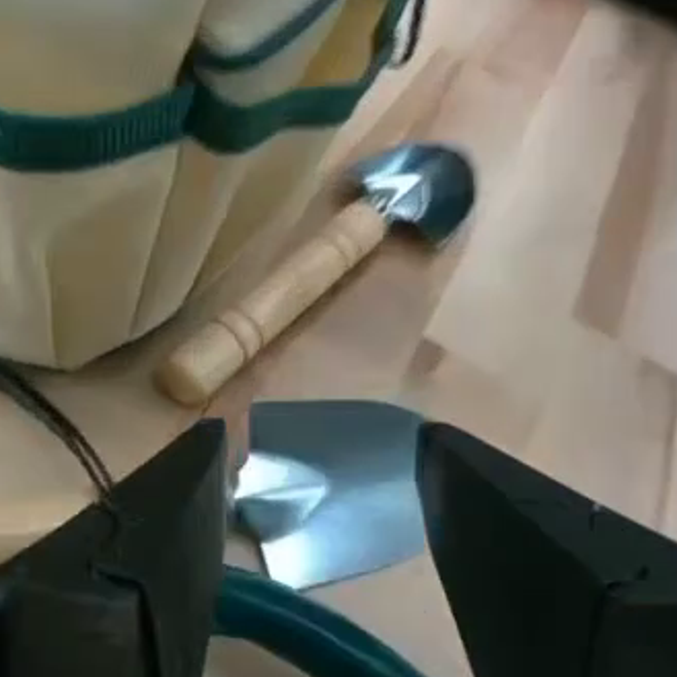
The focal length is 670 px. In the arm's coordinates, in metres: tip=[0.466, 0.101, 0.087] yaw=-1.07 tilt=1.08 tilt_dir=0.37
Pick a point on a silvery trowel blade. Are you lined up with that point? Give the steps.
Silvery trowel blade: pixel (317, 515)
Going straight down, the gripper lands at: (256, 568)
Error right in the image: about 0.021 m
Error up in the image: about 0.022 m
Image right, in the arm's axes = (cos(yaw), sin(yaw)) = (cos(-1.07), sin(-1.07)) = (0.480, -0.877)
Image up, in the arm's axes = (-sin(yaw), cos(yaw)) = (0.877, 0.480)
Move = error right * image right + error up * image up = 0.021 * (0.480, -0.877) + 0.022 * (0.877, 0.480) = (0.029, -0.008) m
New position = tip + move = (0.466, 0.101) + (0.029, -0.008) = (0.495, 0.093) m
Distance to move = sqrt(0.029^2 + (-0.008)^2) = 0.030 m
Lined up (within 0.02 m)? 0.030 >= 0.02, so no
